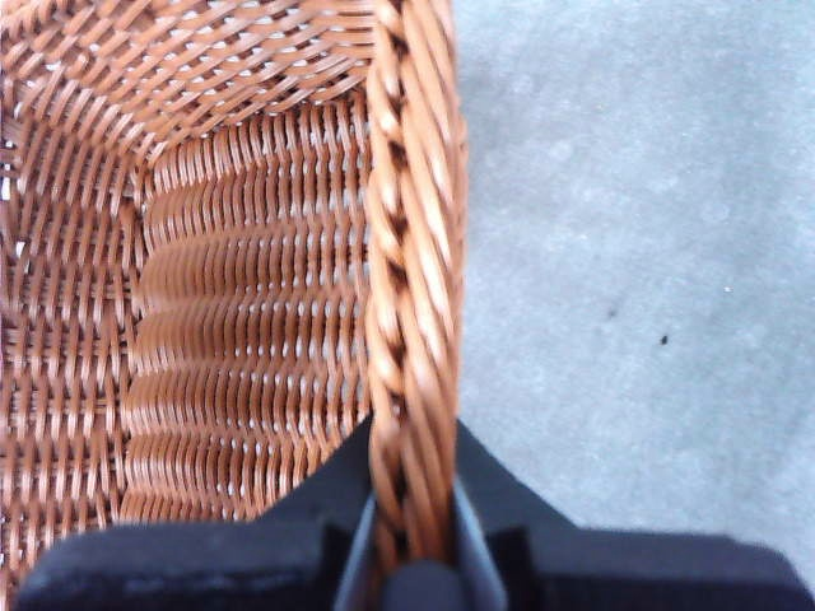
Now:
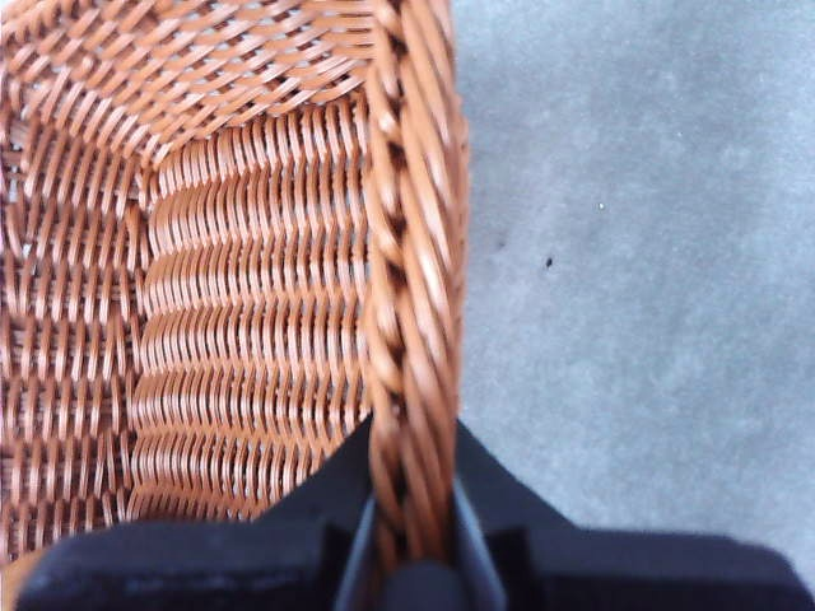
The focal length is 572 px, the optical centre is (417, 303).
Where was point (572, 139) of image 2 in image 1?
[699, 211]
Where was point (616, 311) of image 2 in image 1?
[734, 401]
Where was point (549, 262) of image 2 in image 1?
[663, 340]
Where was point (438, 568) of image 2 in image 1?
on the gripper
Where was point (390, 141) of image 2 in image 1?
moved
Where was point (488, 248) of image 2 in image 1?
[597, 316]
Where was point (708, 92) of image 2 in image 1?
out of view
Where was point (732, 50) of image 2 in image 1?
out of view
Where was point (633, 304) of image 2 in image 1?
[753, 397]
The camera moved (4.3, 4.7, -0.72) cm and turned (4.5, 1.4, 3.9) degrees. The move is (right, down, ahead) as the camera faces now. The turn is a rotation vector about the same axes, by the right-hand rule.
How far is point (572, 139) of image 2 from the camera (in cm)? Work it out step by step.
In image 1: (699, 211)
Lens distortion: small
Without the rotation = (699, 211) rotated by (-4.5, -1.4, -3.9) degrees = (674, 239)
Disparity in x = 674 - 572 = 102 px
Pixels from centre = 674 - 417 = 257 px
Depth = (focal length * move right - pixels from centre * move ahead) / disparity = (572 * 4.3 - 257 * (-0.72)) / 102 = (2459.6 - (-185.04)) / 102 = 2644.64 / 102 = 25.9 cm
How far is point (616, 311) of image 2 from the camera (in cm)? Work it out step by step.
In image 1: (734, 401)
Lens distortion: small
Without the rotation = (734, 401) rotated by (-4.5, -1.4, -3.9) degrees = (728, 425)
Disparity in y = 425 - 311 = 114 px
Pixels from centre = 425 - 303 = 122 px
Depth = (focal length * move down - pixels from centre * move ahead) / disparity = (572 * 4.7 - 122 * (-0.72)) / 114 = (2688.4 - (-87.84)) / 114 = 2776.24 / 114 = 24.4 cm
